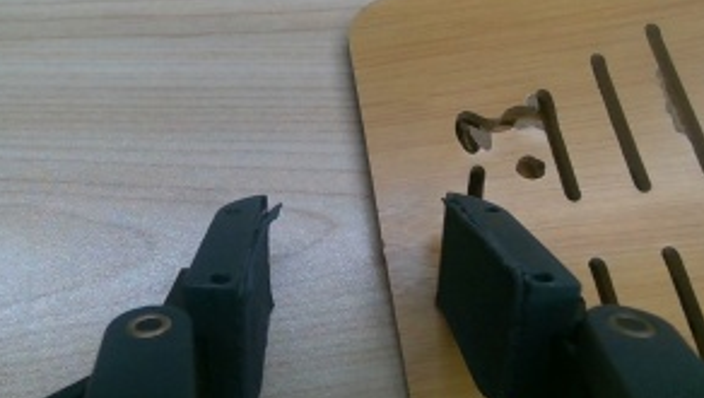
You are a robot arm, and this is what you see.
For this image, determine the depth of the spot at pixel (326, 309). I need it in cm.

Approximately 11.3 cm.

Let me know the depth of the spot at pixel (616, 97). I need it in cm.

Approximately 11.2 cm.

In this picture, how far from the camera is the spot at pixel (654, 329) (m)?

Approximately 0.067 m.

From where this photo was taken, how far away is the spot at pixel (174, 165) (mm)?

Approximately 118 mm.

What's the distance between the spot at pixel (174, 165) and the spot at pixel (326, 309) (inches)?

Approximately 1.9 in.

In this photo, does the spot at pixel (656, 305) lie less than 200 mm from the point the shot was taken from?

Yep.

